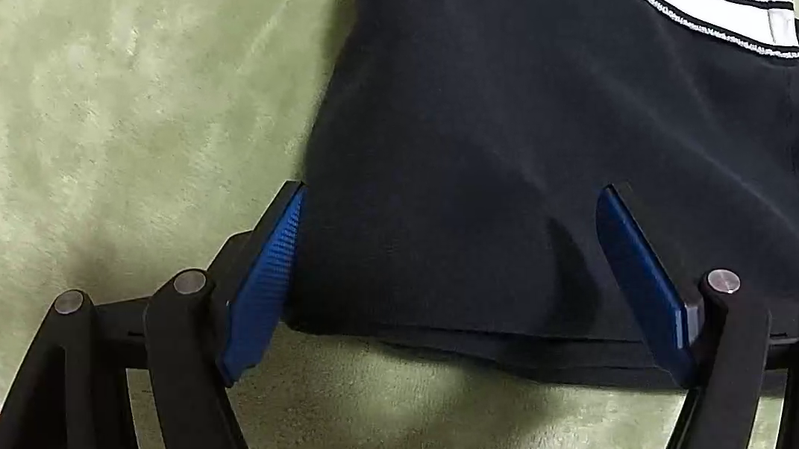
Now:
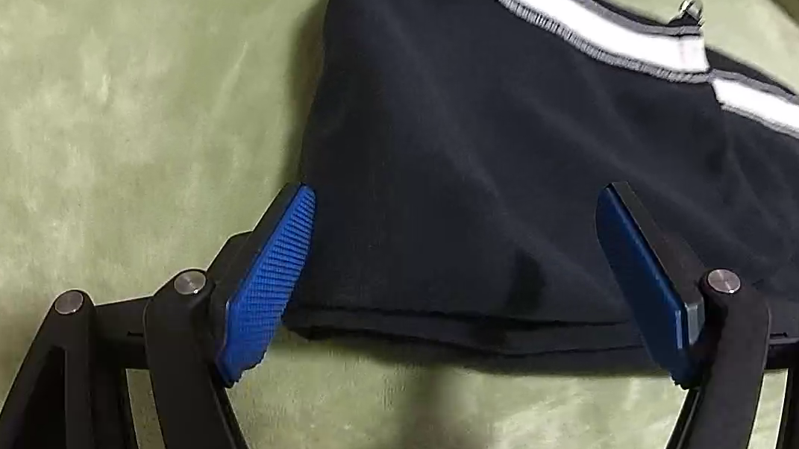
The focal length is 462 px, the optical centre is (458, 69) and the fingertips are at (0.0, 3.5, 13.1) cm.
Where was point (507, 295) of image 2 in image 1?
[542, 297]
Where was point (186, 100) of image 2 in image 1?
[215, 55]
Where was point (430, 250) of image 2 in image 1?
[456, 236]
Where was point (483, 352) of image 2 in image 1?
[511, 356]
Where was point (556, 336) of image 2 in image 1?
[596, 348]
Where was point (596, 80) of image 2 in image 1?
[674, 49]
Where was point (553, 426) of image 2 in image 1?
[579, 444]
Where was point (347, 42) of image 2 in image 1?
out of view
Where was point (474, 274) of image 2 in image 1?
[504, 269]
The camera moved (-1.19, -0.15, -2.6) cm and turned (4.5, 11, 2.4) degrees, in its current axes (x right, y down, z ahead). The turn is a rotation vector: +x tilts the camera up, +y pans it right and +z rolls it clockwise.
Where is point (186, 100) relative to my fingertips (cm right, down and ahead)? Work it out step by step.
Match in image 1: (215, 55)
Lens distortion: too large to triangulate
Depth ≈ 17.0 cm
Right of the camera ≈ -11.4 cm
Down from the camera ≈ 1.3 cm
From the fingertips = (right, down, depth) - fingertips = (-11.4, 1.3, 17.0) - (0.0, 3.5, 13.1) = (-11.4, -2.2, 3.9) cm
Would closing now pinch that exact spot? no
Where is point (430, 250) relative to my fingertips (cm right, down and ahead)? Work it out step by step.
Match in image 1: (456, 236)
Lens distortion: small
Corrected for the turn = (456, 236) rotated by (-4.5, -11, -2.4) degrees = (373, 284)
Parallax in x = 373 - 430 = -57 px
Pixels from centre = 373 - 458 = -85 px
Depth = (focal length × move right - pixels from centre × move ahead) / parallax = (462 × (-1.19) - (-85) × (-2.6)) / (-57) = (-549.78 - 221) / (-57) = -770.78 / (-57) = 13.5 cm
Right of the camera ≈ -0.8 cm
Down from the camera ≈ 5.6 cm
From the fingertips = (right, down, depth) - fingertips = (-0.8, 5.6, 13.5) - (0.0, 3.5, 13.1) = (-0.8, 2.1, 0.4) cm
Would closing now pinch that exact spot? no
